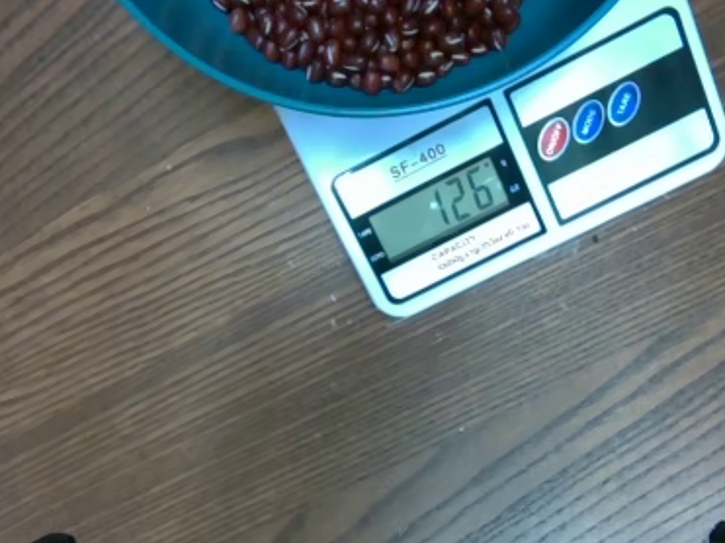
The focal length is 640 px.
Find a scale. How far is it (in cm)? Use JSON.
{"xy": [464, 186], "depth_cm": 24.7}
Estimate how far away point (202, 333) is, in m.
0.280
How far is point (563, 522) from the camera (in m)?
0.290
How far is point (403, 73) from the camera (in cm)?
20.8
